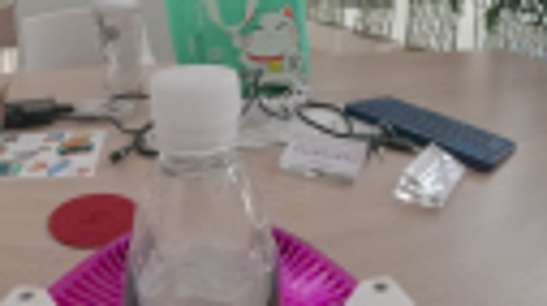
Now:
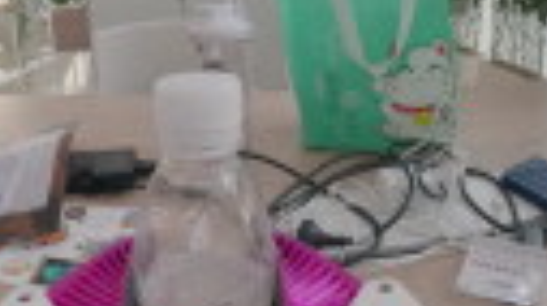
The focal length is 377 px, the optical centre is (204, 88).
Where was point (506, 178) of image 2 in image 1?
[350, 108]
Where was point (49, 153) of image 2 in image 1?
out of view
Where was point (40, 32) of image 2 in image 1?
out of view
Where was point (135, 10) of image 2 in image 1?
[58, 7]
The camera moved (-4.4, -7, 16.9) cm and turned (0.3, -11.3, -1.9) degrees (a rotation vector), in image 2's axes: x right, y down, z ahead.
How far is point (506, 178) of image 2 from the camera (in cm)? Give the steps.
Match in image 1: (350, 108)
Lens distortion: too large to triangulate
Depth: about 34.3 cm
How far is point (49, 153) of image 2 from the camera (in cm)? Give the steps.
Match in image 1: out of view, so can't triangulate
Depth: about 44.7 cm
